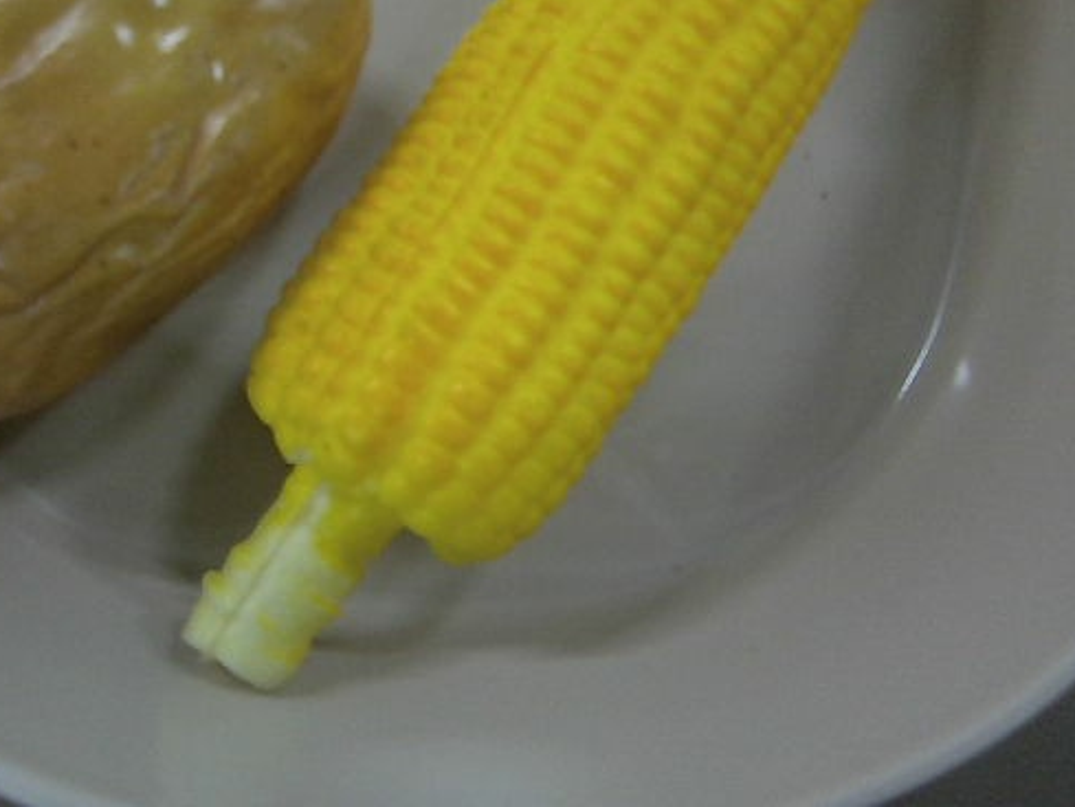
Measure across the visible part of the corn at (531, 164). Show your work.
Real span: about 4.8 cm
Edges: (429, 97), (703, 279)
Span in the image = sqrt((703 - 429)^2 + (279 - 97)^2) = 329 px
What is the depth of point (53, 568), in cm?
15.1
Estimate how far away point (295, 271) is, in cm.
16.7
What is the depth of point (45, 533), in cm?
15.9
